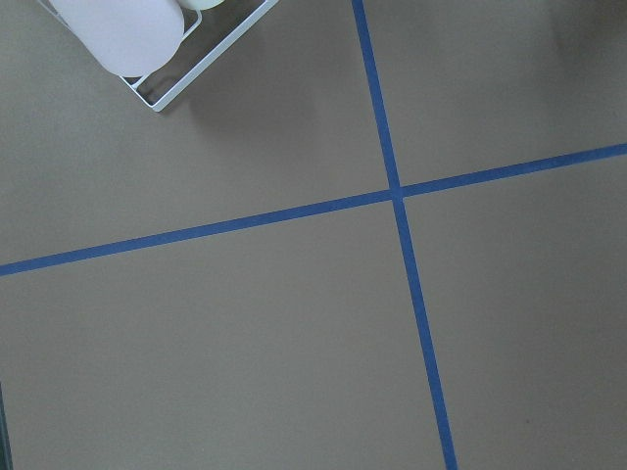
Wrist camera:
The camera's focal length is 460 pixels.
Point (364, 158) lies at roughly 42 cm from the camera.
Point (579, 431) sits 39 cm from the camera.
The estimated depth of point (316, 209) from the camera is 42 cm.
